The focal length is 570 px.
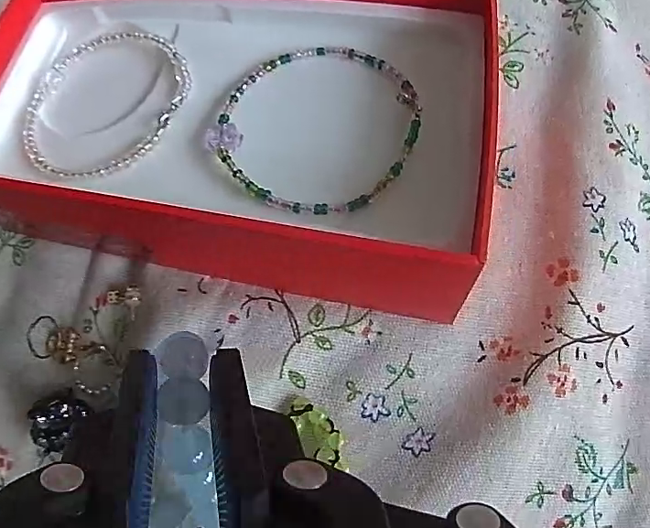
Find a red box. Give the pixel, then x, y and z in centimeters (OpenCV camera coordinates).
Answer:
(249,248), at (-2.0, -0.4, 15.2)

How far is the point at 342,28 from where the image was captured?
0.177 meters

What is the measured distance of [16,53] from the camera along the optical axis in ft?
0.612

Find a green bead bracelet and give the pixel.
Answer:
(316,129)

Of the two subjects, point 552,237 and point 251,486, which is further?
point 552,237

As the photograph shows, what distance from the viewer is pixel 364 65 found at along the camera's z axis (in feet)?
0.569

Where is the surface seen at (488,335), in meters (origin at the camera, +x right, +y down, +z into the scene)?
(0.055, 0.024, 0.183)

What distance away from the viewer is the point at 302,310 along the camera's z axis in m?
0.186

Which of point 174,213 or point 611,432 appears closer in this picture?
point 174,213

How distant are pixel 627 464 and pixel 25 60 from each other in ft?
0.882

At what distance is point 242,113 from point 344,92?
0.033m

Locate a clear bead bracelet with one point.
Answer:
(105,106)

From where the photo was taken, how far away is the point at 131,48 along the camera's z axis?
0.191 metres

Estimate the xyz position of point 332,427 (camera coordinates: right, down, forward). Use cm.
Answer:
(0.4, 5.1, 17.3)

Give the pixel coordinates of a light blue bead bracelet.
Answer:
(182, 386)

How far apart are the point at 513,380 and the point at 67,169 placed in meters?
0.164

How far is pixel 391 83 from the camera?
0.556 feet

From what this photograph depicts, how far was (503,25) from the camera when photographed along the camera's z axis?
8.78 inches

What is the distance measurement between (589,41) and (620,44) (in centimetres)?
1.8

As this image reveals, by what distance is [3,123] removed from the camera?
0.182 metres

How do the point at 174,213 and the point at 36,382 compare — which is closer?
the point at 174,213
